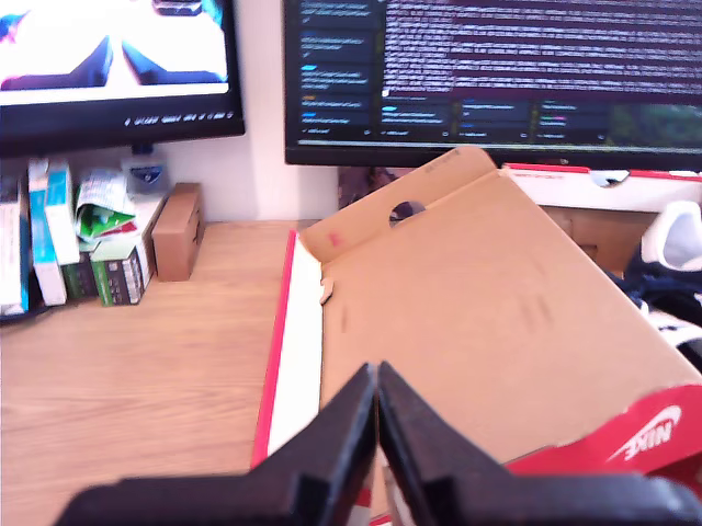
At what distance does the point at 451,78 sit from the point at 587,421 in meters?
0.359

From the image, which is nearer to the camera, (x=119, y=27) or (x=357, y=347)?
(x=357, y=347)

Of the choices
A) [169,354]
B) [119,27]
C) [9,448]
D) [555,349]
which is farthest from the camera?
[119,27]

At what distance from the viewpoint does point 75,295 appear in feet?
1.510

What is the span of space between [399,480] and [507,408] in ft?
0.595

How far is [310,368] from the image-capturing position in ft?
1.128

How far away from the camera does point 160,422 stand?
338 millimetres

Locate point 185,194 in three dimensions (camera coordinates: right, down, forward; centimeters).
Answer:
(-20.5, -9.1, 57.6)

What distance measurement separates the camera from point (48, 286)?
43.5cm

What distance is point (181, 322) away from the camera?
441 mm

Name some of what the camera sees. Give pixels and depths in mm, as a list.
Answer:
- opened lid (483, 318): 317 mm

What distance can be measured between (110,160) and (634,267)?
22.05 inches

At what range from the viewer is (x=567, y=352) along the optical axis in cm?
26.5

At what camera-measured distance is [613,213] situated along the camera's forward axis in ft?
1.651

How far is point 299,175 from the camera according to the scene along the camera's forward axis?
2.055ft

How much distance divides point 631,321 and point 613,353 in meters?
0.022

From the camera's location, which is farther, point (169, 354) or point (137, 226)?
point (137, 226)

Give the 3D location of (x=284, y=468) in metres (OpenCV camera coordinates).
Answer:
(-0.013, 0.032, 0.081)
